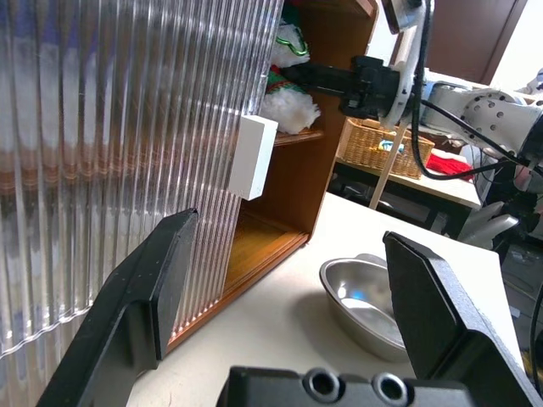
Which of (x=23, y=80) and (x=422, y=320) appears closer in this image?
(x=422, y=320)

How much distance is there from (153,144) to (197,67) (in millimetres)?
45

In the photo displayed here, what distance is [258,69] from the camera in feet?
0.701

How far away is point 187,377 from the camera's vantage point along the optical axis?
239 millimetres

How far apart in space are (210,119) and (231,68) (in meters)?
0.031

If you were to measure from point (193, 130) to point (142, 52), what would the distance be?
0.051m

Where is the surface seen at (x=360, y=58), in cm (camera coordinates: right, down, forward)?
(8.6, -14.2, 32.1)

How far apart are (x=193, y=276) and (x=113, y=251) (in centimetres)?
8.5

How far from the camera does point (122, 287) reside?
0.070 metres

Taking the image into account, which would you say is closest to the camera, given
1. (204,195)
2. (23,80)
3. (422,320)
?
(422,320)

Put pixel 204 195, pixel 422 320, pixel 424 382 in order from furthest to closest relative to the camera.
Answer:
pixel 204 195 > pixel 422 320 > pixel 424 382

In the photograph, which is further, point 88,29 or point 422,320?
point 88,29

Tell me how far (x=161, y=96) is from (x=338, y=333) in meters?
0.268

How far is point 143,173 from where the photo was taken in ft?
0.529

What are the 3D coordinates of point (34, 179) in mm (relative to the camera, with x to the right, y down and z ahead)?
(-85, -9, 118)

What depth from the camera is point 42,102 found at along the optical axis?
111mm

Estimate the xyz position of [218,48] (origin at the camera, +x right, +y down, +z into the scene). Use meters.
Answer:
(-0.028, -0.082, 0.175)

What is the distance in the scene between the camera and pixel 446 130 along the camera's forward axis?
0.342 m

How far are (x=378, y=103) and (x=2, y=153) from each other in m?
0.313

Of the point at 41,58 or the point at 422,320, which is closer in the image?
the point at 422,320

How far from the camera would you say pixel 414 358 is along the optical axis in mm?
85

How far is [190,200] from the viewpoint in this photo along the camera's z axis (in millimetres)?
202

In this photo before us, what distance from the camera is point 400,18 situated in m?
0.303
